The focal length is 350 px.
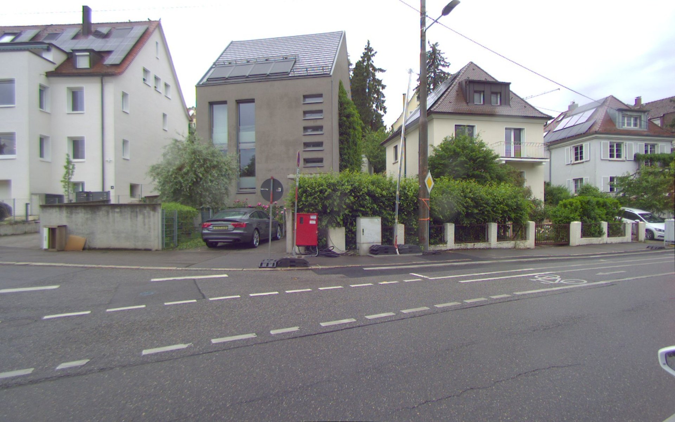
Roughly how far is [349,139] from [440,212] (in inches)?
389

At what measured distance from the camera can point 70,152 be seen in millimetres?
22295

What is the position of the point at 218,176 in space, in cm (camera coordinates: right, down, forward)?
(-525, -154, 1496)

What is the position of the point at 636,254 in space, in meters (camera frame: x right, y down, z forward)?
(11.08, 1.48, 12.96)

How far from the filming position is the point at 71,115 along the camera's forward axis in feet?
71.8

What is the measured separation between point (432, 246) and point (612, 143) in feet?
104

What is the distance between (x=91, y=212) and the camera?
460 inches

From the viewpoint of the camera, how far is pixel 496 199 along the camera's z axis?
1489 cm

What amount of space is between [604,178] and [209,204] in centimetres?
3380

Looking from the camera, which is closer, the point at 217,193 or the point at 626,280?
the point at 626,280

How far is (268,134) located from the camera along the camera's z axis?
18.9 meters

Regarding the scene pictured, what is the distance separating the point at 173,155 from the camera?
15.2m

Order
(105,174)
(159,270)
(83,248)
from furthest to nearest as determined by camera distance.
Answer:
(105,174)
(83,248)
(159,270)

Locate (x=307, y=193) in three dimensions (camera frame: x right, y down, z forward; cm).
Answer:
(-109, -63, 1145)

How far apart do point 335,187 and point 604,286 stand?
756 cm

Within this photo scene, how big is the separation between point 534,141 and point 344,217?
20193 millimetres

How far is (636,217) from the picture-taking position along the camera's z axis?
22.5 metres

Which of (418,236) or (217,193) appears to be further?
(217,193)

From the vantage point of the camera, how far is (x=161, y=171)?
1481cm

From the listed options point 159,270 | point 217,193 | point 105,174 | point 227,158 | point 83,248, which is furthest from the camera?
point 105,174

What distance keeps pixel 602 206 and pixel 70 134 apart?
32.3 m

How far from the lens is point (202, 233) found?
11.7 meters

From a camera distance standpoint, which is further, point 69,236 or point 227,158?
point 227,158
